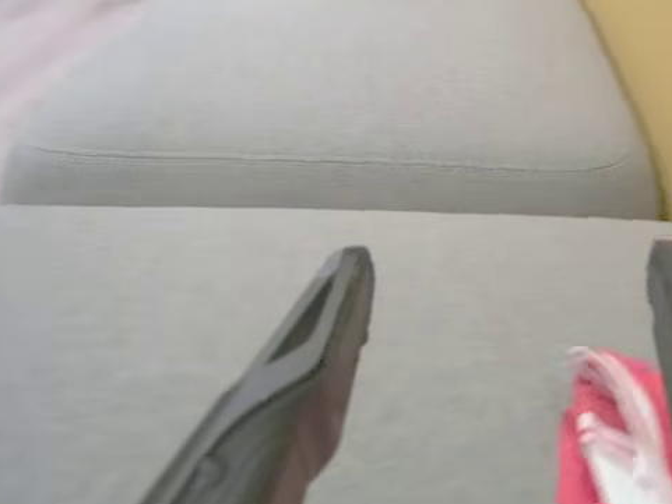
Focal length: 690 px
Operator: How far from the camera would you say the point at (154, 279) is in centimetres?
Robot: Roughly 37.9 cm.
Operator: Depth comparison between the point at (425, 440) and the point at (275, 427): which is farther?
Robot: The point at (425, 440).
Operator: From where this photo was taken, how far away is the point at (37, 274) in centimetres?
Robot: Roughly 39.0 cm.
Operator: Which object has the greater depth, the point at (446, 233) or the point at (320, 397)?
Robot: The point at (446, 233).
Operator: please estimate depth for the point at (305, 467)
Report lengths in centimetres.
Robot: Roughly 8.7 cm.
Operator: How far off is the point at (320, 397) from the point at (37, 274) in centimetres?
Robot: Roughly 33.6 cm.
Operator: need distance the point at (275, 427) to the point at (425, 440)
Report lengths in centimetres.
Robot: Roughly 20.7 cm.
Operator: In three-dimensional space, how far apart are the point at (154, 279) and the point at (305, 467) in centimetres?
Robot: Roughly 30.4 cm.
